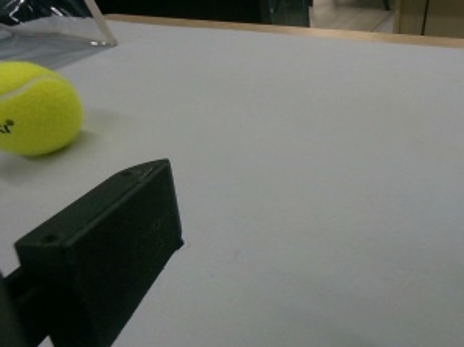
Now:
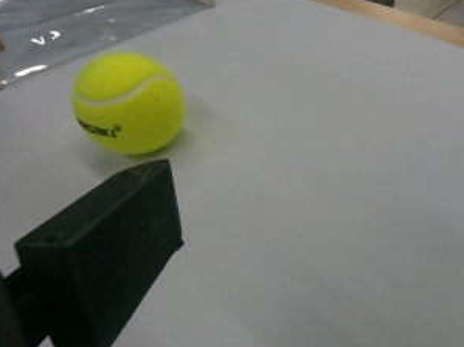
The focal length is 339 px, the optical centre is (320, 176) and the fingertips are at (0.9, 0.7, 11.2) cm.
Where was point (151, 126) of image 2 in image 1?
[45, 118]
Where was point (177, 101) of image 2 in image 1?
[71, 98]
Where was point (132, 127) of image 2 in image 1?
[25, 120]
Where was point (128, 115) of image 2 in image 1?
[18, 108]
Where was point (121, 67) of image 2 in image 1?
[7, 69]
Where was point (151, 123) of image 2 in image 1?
[44, 115]
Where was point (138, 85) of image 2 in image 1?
[26, 83]
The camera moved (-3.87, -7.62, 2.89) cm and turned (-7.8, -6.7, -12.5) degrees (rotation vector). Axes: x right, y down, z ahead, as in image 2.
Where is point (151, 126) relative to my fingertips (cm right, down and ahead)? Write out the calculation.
In image 1: (45, 118)
Lens distortion: small
Corrected for the turn = (45, 118) rotated by (7.8, 6.7, 12.5) degrees = (118, 23)
Disparity in y = 23 - 126 = -103 px
Pixels from centre = 23 - 176 = -153 px
Depth = (focal length × move down - pixels from centre × move ahead) / disparity = (339 × (-7.62) - (-153) × 2.89) / (-103) = (-2583.18 - (-442.17)) / (-103) = -2141.01 / (-103) = 20.8 cm
Right of the camera = (x - centre x) × depth / focal length = (151 - 320) × 20.8 / 339 = -10.4 cm
Down from the camera = (y - centre y) × depth / focal length = (126 - 176) × 20.8 / 339 = -3.1 cm
From the fingertips = (right, down, depth) - fingertips = (-10.4, -3.1, 20.8) - (0.9, 0.7, 11.2) = (-11.3, -3.8, 9.6) cm
Would the fingertips close on that exact spot? no
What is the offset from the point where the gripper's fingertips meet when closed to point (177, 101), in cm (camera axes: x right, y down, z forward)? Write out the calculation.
In image 1: (71, 98)
Lens distortion: small
Corrected for the turn = (71, 98) rotated by (7.8, 6.7, 12.5) degrees = (143, 8)
Disparity in y = 8 - 101 = -93 px
Pixels from centre = 8 - 176 = -168 px
Depth = (focal length × move down - pixels from centre × move ahead) / disparity = (339 × (-7.62) - (-168) × 2.89) / (-93) = (-2583.18 - (-485.52)) / (-93) = -2097.66 / (-93) = 22.6 cm
Right of the camera = (x - centre x) × depth / focal length = (177 - 320) × 22.6 / 339 = -9.5 cm
Down from the camera = (y - centre y) × depth / focal length = (101 - 176) × 22.6 / 339 = -5.0 cm
From the fingertips = (right, down, depth) - fingertips = (-9.5, -5.0, 22.6) - (0.9, 0.7, 11.2) = (-10.4, -5.7, 11.4) cm
Would the fingertips close on that exact spot? no
